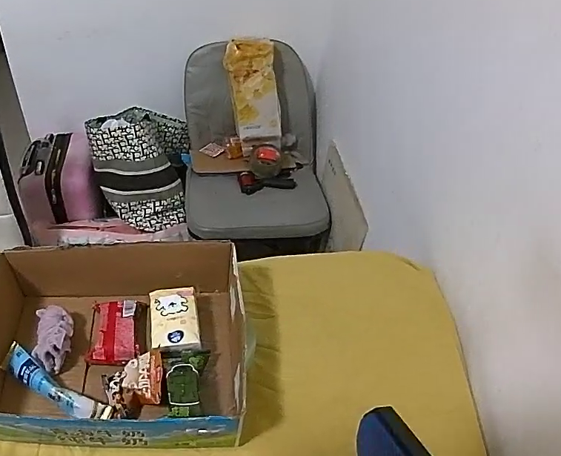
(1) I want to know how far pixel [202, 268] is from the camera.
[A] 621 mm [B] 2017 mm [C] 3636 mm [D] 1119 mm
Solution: [A]
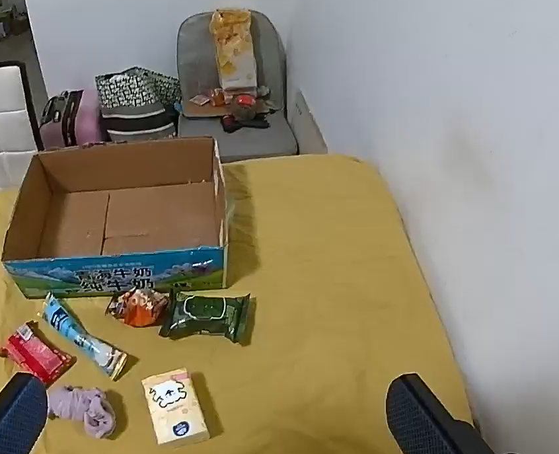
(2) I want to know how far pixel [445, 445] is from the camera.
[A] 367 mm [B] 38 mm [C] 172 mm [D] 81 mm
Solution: [D]
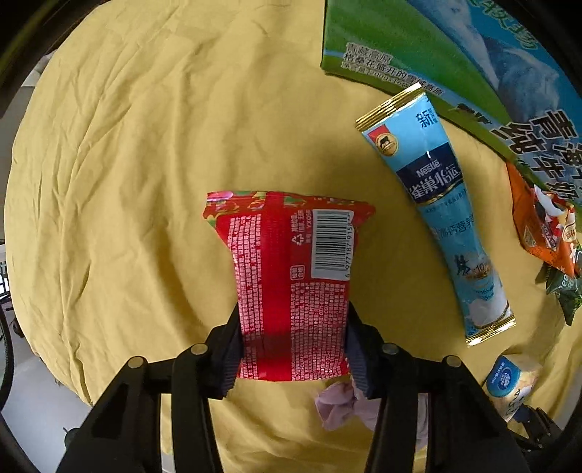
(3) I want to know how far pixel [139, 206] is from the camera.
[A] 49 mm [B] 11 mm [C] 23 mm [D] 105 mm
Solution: [D]
